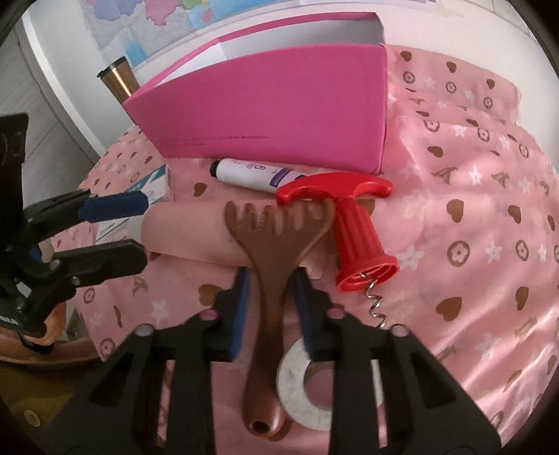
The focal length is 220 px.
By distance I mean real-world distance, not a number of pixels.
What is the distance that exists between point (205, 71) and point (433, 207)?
198 mm

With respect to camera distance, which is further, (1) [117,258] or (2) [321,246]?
(2) [321,246]

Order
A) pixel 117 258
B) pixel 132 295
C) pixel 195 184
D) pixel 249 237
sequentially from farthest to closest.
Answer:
pixel 195 184 → pixel 132 295 → pixel 249 237 → pixel 117 258

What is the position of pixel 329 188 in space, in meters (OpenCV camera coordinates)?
(0.038, -0.021, 0.138)

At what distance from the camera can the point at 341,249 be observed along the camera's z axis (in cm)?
11.2

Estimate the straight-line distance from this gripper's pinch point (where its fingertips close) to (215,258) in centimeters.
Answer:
4.3

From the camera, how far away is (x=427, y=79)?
214 mm

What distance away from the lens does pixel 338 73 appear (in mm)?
102

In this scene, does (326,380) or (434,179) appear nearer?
(326,380)

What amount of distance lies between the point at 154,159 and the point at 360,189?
29.2cm

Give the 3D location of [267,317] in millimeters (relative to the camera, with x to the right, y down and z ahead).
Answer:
(-2, 51, 106)

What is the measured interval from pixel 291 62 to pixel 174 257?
172 mm

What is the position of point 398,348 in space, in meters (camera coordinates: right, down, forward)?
(0.044, 0.044, 0.055)

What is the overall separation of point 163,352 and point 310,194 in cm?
12.3

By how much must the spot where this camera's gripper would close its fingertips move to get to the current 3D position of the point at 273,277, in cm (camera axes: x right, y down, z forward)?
(0.0, -0.5, -1.4)

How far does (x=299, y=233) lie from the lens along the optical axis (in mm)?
123

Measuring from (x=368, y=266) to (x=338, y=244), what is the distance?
0.03 m

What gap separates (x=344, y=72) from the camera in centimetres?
9.9

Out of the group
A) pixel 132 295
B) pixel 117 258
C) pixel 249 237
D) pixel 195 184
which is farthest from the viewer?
pixel 195 184

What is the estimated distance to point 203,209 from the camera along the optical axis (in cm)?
15.6

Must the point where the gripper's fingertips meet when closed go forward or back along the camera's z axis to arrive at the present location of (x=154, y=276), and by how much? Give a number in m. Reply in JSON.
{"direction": "forward", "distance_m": 0.034}

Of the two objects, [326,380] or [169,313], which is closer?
[326,380]

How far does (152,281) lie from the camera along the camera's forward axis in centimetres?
16.1

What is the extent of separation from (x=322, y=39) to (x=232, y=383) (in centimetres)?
42.2

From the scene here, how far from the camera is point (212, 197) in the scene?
0.653ft

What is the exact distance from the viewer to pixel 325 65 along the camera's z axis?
0.10 m

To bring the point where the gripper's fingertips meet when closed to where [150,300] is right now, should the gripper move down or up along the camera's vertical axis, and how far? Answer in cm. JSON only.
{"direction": "down", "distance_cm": 3.0}
